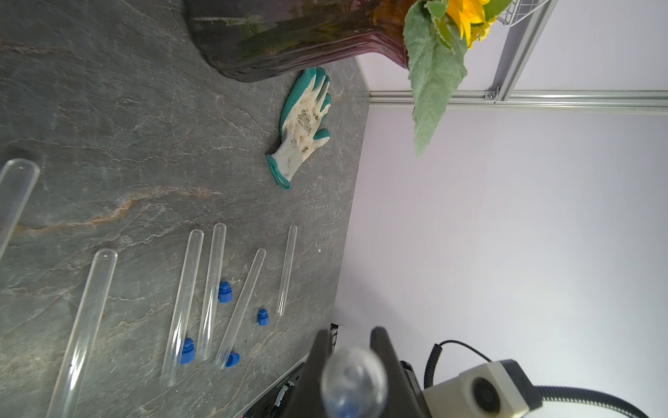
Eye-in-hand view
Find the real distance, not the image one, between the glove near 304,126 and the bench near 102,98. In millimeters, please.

About 269 mm.

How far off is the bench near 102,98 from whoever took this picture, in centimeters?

About 19.0 cm.

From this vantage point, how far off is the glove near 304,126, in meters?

About 0.423 m.

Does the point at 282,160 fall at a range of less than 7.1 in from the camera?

Nope.

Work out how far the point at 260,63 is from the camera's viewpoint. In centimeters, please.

About 24.5 cm.

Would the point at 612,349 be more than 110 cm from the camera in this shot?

Nope.

